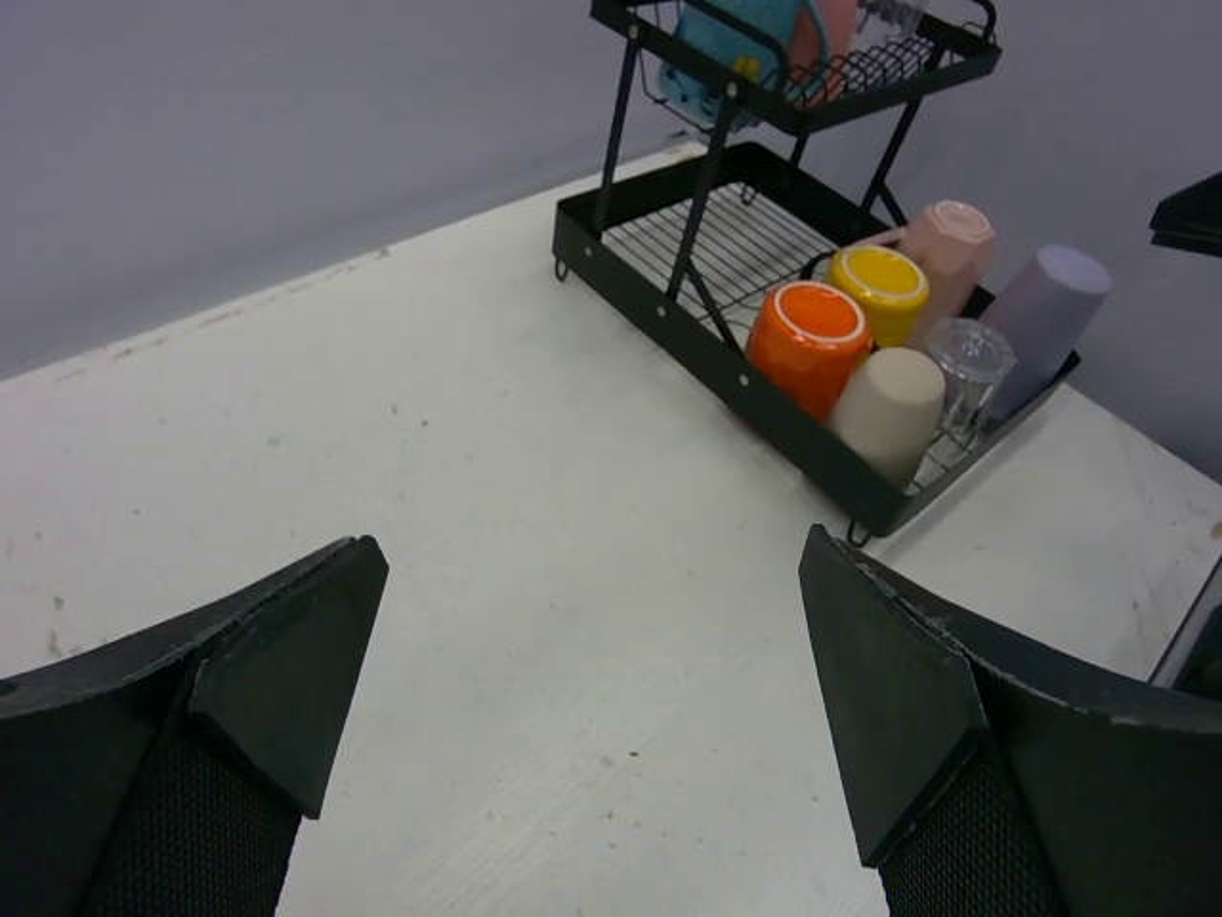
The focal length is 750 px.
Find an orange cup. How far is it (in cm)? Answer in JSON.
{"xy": [808, 342], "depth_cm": 53.3}
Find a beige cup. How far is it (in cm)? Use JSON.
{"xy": [888, 409], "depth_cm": 48.7}
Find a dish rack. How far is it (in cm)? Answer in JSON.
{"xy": [684, 243], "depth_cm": 57.1}
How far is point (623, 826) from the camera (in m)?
0.41
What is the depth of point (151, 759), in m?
0.08
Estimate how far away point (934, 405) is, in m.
0.48
